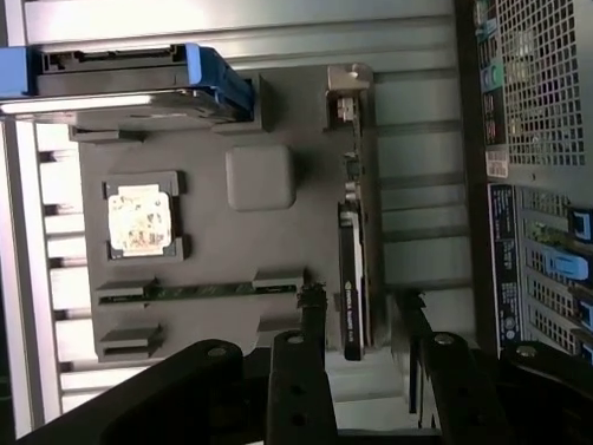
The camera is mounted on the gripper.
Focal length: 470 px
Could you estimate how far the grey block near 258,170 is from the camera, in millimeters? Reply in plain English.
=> Looking through the camera, the grey block near 258,170 is about 201 mm away.
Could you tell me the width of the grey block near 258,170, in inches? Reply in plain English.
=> The span of the grey block near 258,170 from edge to edge is 1.1 in.
